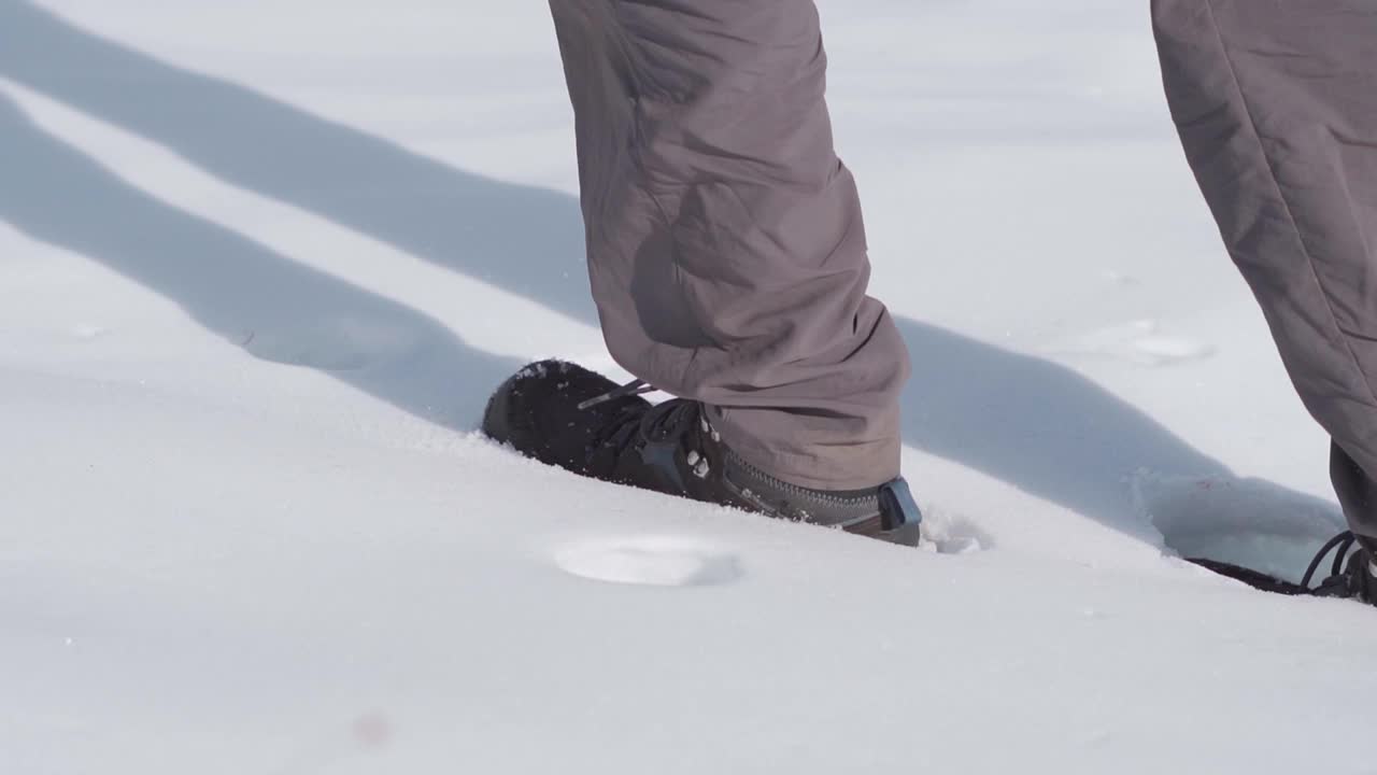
**how long is the thing, the black hiking boot at column 669, row 451
[feet] Digits only.**
0.9

